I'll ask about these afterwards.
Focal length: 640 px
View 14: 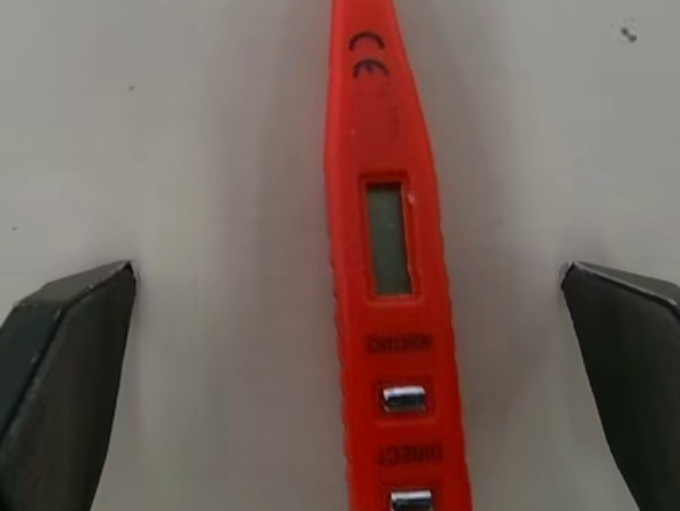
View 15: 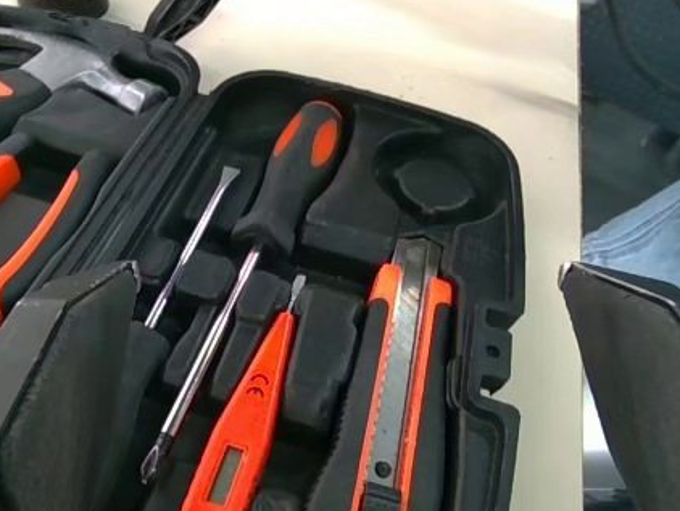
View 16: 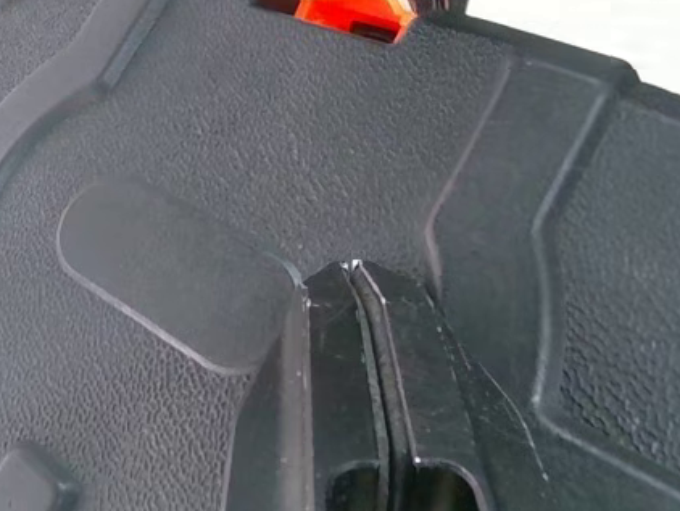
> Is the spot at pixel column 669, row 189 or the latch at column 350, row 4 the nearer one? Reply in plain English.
The closer one is the spot at pixel column 669, row 189.
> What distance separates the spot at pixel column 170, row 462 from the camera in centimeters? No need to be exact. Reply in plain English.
11cm or so.
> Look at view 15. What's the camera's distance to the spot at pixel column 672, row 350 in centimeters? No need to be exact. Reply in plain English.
Roughly 8cm.
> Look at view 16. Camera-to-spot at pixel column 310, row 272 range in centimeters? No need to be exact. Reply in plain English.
Roughly 11cm from the viewpoint.
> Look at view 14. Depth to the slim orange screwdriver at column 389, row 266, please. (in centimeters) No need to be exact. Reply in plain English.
Depth: 9cm.
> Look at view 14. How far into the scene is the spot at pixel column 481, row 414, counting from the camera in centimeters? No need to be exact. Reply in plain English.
Somewhere near 10cm.
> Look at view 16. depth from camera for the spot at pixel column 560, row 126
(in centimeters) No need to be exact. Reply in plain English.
11cm, roughly.
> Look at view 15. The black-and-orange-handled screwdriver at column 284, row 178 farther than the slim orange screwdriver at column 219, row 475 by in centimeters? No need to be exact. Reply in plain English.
I'd say 8cm.
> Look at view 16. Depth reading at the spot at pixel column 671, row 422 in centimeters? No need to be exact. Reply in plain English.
I'd say 9cm.
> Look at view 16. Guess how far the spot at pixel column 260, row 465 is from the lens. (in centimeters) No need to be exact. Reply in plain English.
Somewhere near 6cm.
